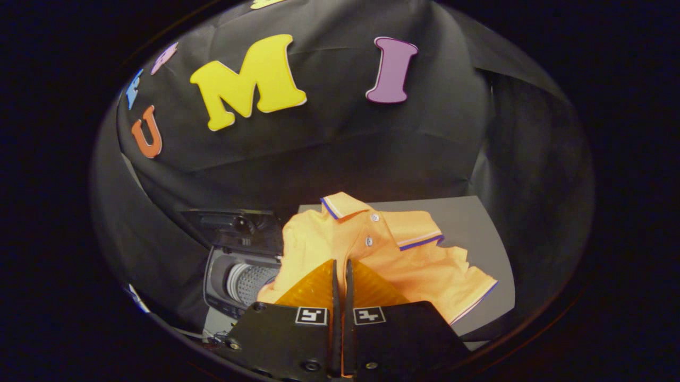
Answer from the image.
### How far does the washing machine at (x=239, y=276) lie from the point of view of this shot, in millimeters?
461

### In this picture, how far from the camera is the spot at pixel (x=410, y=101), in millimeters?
442

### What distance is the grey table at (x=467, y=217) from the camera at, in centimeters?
25.3

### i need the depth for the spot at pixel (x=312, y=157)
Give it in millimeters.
594

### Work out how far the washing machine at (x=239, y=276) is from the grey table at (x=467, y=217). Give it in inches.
28.1

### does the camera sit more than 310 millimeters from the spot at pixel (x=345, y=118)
Yes.

